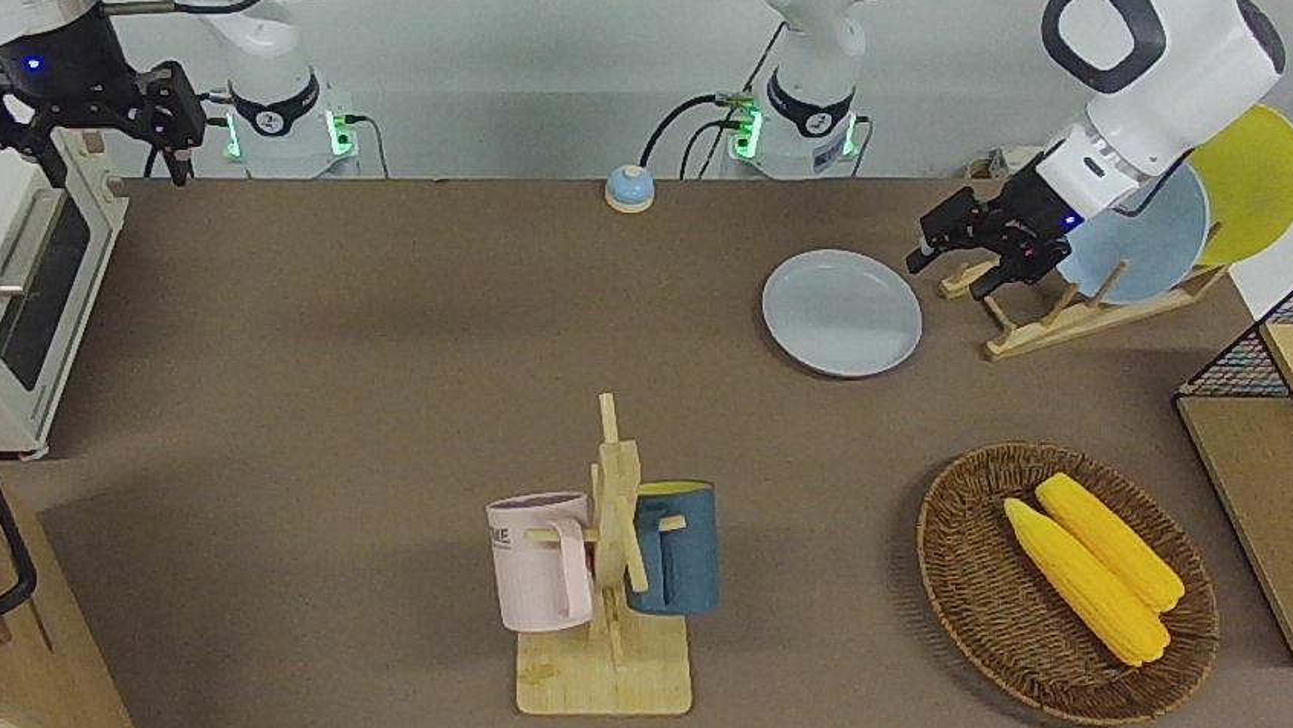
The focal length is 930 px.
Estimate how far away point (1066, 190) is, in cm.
80.4
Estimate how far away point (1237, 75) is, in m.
0.741
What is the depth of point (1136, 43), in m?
0.771
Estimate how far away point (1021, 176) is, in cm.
88.4
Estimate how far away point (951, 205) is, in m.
0.910
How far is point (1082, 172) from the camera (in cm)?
80.2
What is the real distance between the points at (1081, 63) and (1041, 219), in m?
0.142
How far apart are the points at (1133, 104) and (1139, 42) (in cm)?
5.2
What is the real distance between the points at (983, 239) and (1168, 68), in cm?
21.0
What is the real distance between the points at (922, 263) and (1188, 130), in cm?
25.2
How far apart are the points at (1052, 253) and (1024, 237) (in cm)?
4.6
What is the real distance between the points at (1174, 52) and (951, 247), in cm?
24.5
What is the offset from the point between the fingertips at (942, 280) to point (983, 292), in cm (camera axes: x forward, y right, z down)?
0.2, 4.5, 1.3
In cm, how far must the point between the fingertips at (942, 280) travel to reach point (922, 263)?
5.2
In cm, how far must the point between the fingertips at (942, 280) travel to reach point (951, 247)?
6.7
